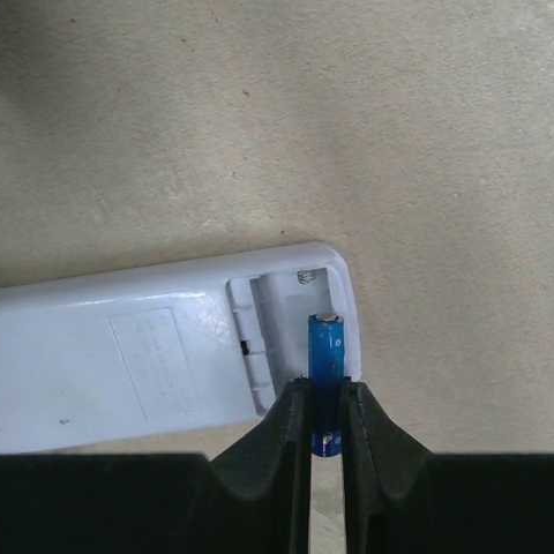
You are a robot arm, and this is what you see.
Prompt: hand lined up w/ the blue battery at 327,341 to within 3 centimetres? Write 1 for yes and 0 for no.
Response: 1

